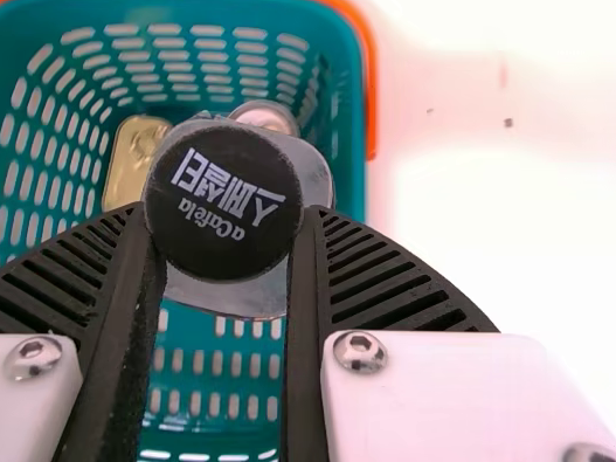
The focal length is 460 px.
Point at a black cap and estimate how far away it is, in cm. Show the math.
Position in the image: (223, 198)
Edge pixels: (149, 231), (296, 176)
Size in the image = √((296 - 149)² + (231 - 176)²) = 157 px
Physical size ≈ 3.7 cm
Depth = focal length × physical size / size in the image = 460 × 3.7 / 157 = 10.8 cm
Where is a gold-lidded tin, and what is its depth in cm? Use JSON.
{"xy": [139, 135], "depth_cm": 43.2}
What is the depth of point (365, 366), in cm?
6.5
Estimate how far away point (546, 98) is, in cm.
33.3
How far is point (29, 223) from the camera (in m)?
0.354
